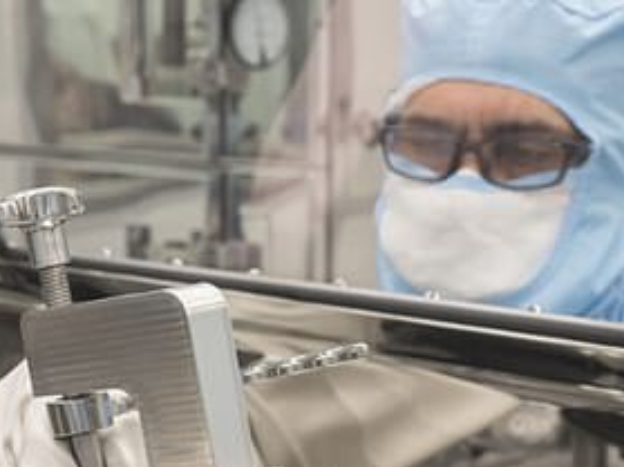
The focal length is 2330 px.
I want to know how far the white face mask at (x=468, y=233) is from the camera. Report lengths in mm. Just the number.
1631
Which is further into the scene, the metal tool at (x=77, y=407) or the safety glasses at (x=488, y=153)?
safety glasses
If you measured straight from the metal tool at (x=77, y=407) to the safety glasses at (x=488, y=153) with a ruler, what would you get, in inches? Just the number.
29.4
